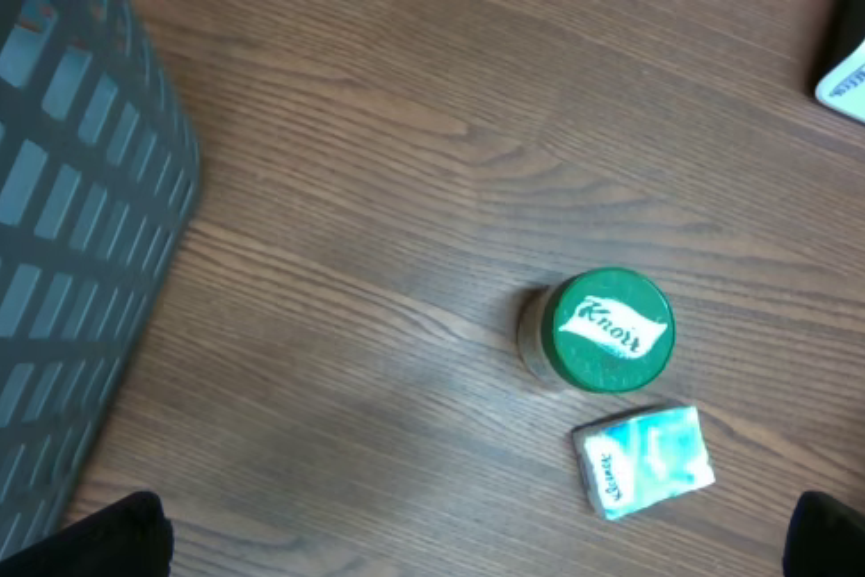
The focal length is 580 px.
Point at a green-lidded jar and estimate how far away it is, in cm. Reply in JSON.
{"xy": [597, 337], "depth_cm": 29.4}
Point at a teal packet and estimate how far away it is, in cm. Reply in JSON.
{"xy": [645, 456], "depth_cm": 35.0}
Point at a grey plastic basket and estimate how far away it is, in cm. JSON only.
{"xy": [40, 148], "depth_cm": 17.8}
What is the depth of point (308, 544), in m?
0.36
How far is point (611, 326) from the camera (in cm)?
29.5
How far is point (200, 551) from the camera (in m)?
0.35
